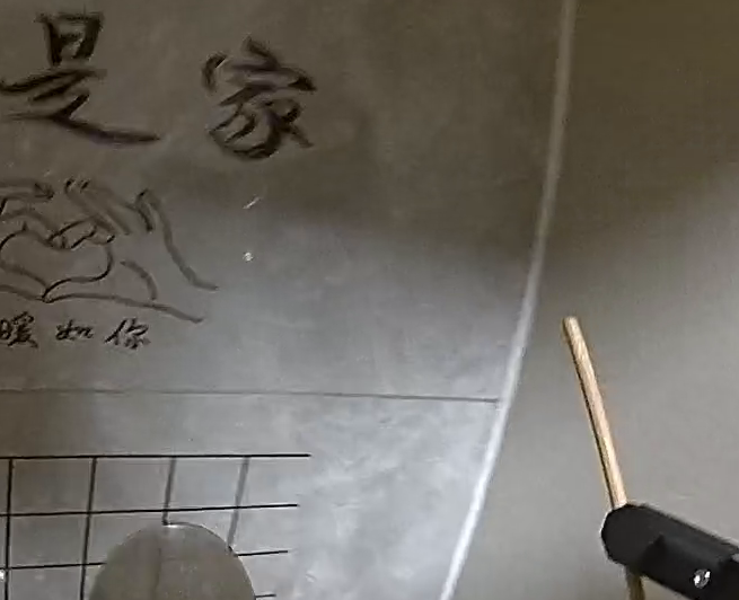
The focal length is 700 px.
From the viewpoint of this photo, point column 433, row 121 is 37 cm away.
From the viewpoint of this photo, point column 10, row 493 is 28 cm away.
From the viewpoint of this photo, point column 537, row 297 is 44 cm away.
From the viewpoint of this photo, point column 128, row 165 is 28 cm away.
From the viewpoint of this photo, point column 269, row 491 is 36 cm away.
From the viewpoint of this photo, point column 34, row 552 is 29 cm away.
